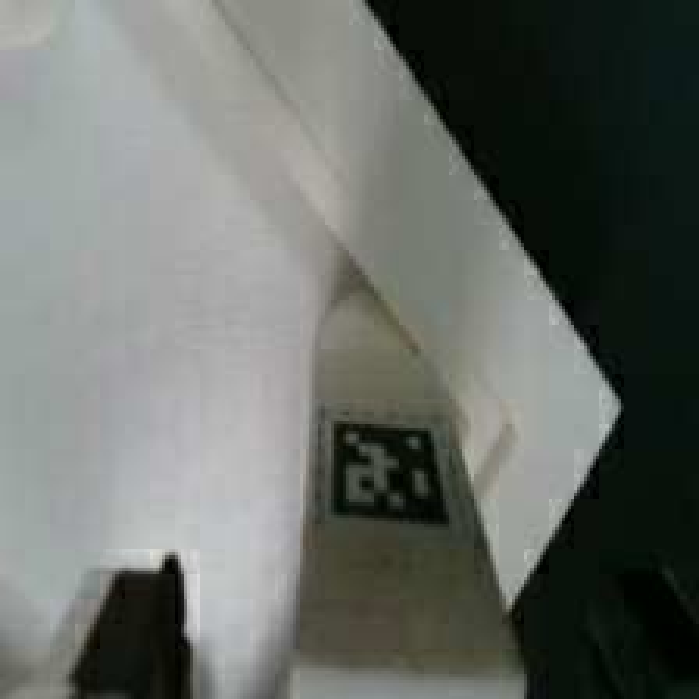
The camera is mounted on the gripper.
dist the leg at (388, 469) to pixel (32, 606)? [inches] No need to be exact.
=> Around 5 in, point to point.
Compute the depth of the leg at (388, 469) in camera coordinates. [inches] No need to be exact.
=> It's roughly 4 in from the lens.
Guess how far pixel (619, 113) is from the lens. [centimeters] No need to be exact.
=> It's 14 cm away.
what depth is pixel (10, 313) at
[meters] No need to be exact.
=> Its depth is about 0.14 m.
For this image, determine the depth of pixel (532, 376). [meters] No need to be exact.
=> About 0.13 m from the camera.
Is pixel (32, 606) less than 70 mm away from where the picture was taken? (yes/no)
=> no
